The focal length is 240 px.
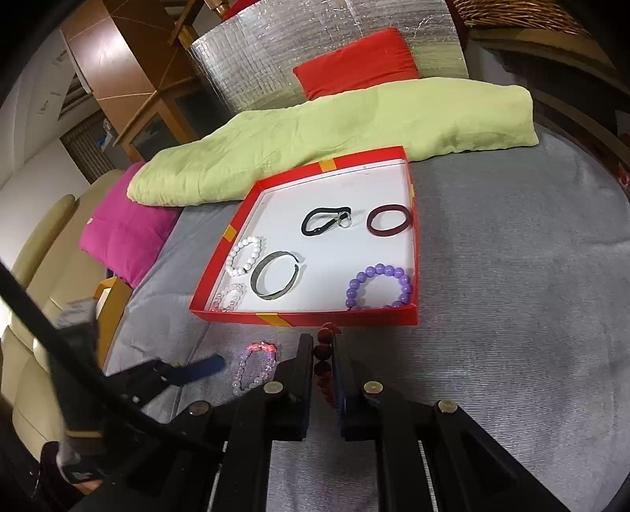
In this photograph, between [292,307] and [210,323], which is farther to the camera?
[210,323]

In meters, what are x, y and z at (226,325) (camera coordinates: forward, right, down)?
(0.271, -0.110, 0.058)

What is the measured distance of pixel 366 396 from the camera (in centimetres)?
7.0

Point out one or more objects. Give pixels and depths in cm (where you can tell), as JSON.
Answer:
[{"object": "bracelet", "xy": [323, 364]}, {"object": "red box", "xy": [311, 316], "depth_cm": 20.3}, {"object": "grey cloth", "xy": [511, 315], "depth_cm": 14.9}]

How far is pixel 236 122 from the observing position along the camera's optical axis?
0.598 m

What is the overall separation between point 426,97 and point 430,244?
0.281 meters

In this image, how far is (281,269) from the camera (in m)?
0.282

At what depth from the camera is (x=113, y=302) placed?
44.3 cm

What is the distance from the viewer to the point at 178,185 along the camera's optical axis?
424 mm

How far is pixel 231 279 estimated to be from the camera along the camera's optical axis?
31.5 cm

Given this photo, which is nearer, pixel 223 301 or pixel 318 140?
pixel 223 301

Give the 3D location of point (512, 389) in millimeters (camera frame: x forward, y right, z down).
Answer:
(117, 138, 80)

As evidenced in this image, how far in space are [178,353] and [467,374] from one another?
0.331 metres

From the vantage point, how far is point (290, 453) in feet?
0.507

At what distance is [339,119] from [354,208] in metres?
0.198

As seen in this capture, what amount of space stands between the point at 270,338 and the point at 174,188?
0.417 m

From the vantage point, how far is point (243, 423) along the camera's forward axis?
0.185 ft
